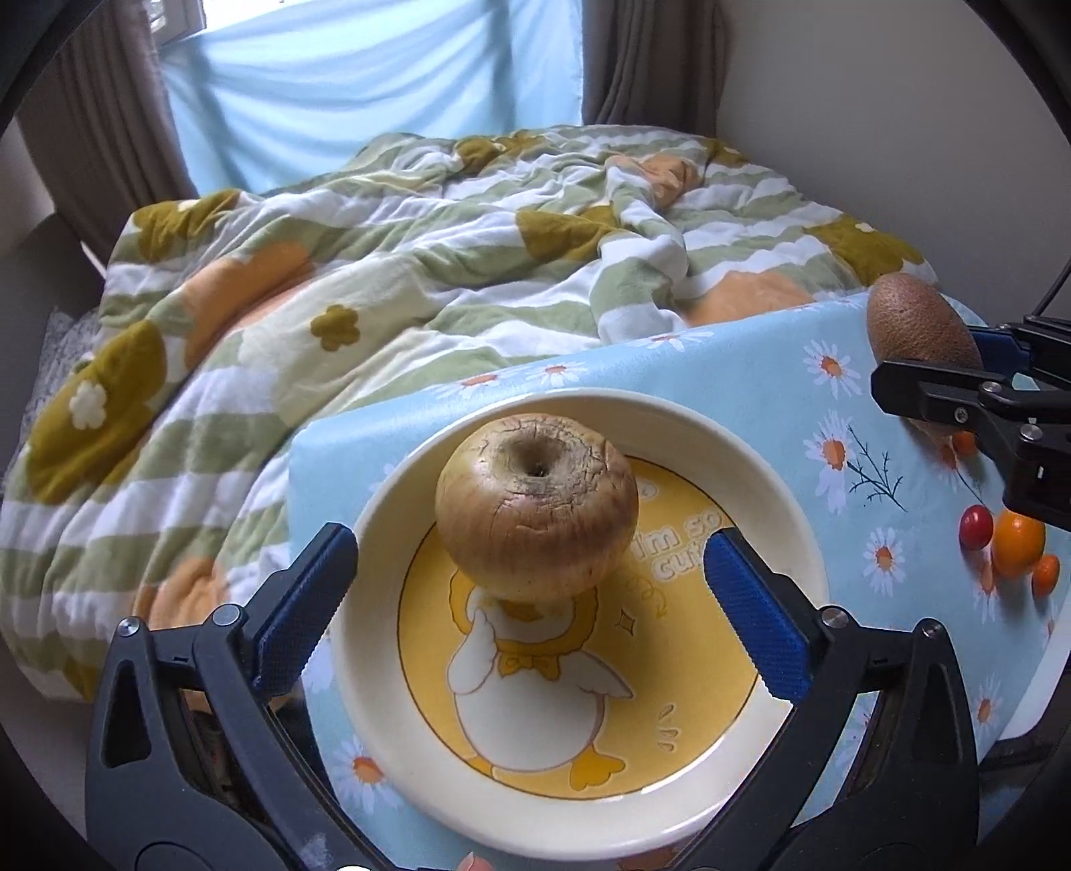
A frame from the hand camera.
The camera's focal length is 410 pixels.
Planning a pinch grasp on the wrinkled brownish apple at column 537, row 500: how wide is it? 6.6 cm
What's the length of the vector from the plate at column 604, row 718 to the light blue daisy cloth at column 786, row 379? 22.4 cm
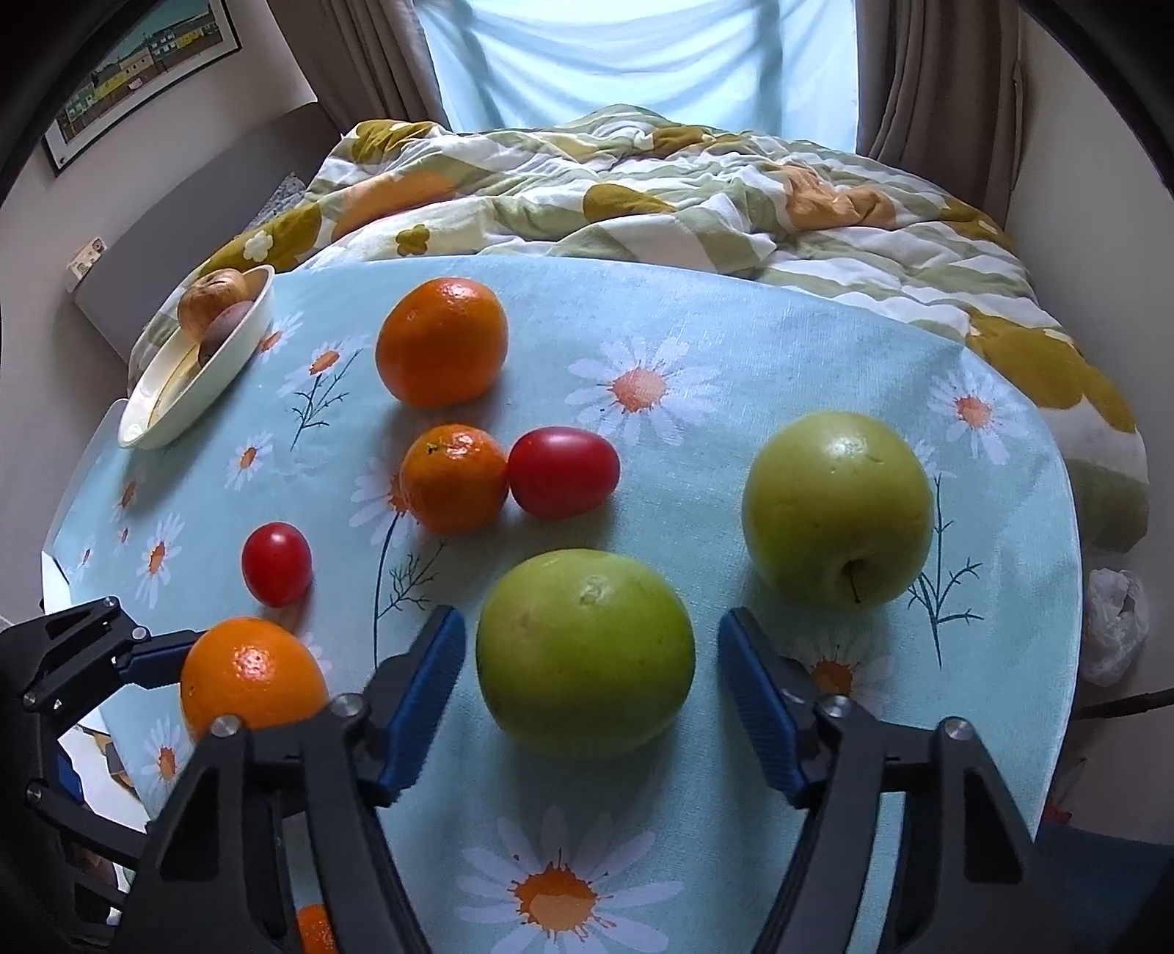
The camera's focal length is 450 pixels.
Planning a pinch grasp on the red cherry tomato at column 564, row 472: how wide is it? 3.5 cm
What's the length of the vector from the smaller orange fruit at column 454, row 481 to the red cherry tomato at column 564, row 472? 3.4 cm
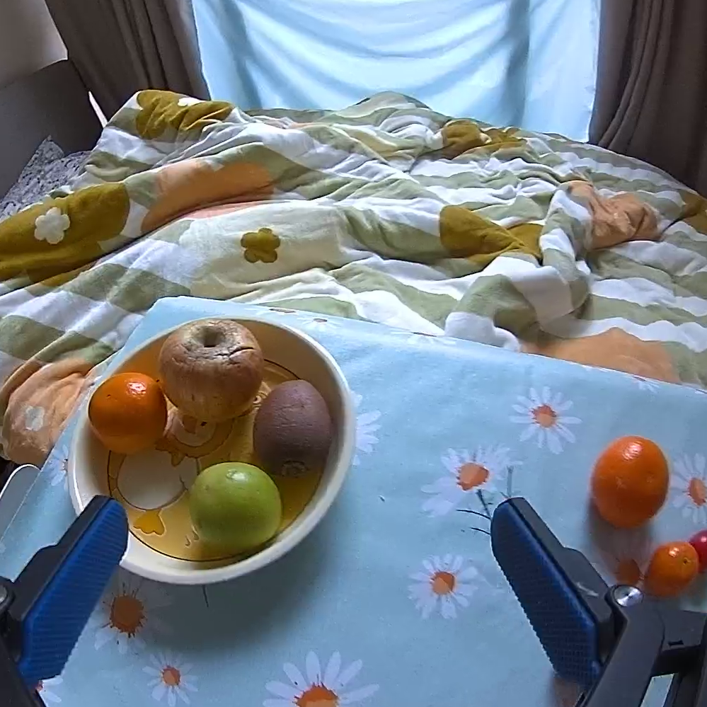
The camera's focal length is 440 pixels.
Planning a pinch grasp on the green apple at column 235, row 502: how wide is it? 5.0 cm
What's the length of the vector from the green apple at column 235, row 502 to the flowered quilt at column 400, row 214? 60.1 cm
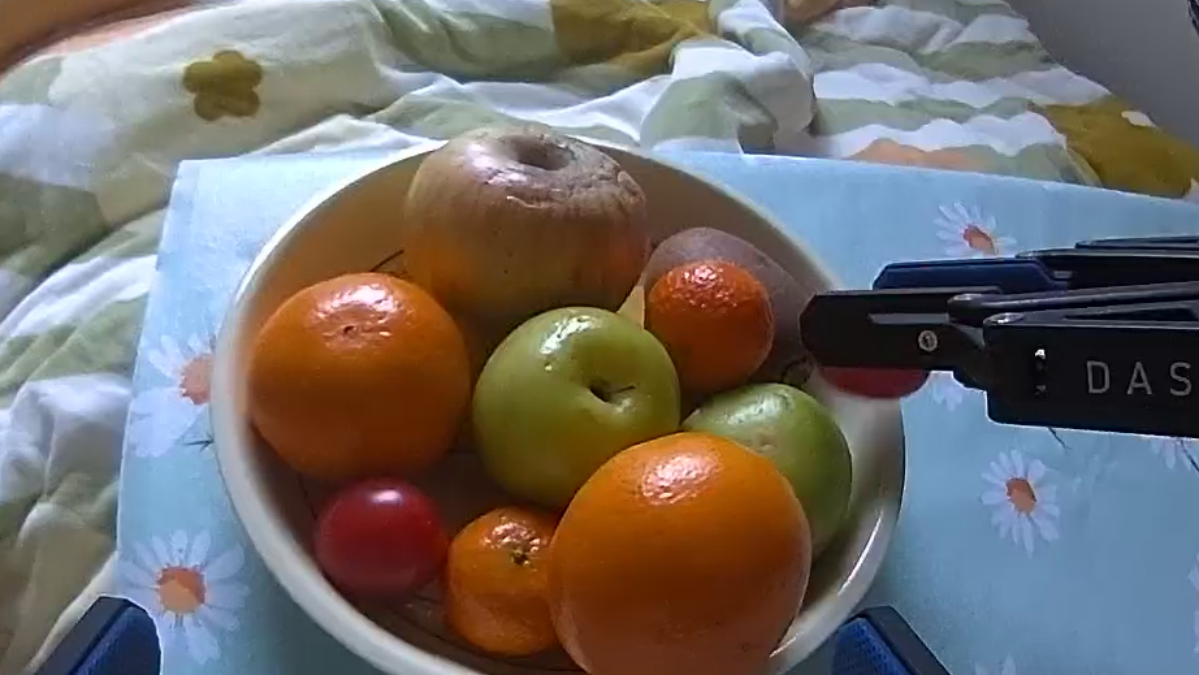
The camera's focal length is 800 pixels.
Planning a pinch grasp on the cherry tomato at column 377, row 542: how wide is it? 3.2 cm
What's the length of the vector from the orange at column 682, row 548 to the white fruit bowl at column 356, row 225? 15.9 cm
